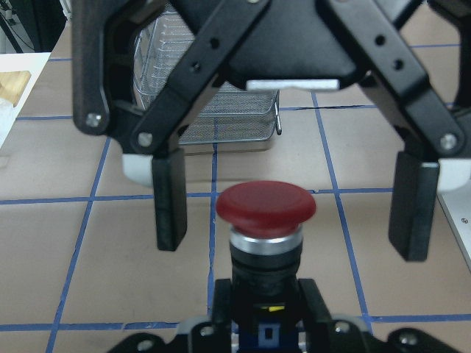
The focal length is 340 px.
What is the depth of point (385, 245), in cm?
59.2
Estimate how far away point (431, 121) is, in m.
0.107
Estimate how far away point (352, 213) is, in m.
0.632
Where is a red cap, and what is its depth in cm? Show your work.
Position in the image: (263, 209)
Endpoints: (216, 209), (315, 209)
Size in pixels = 315 − 216 = 99 px
Actual size ≈ 3.7 cm
Depth = focal length × actual size ÷ size in pixels = 340 × 3.7 ÷ 99 = 12.7 cm
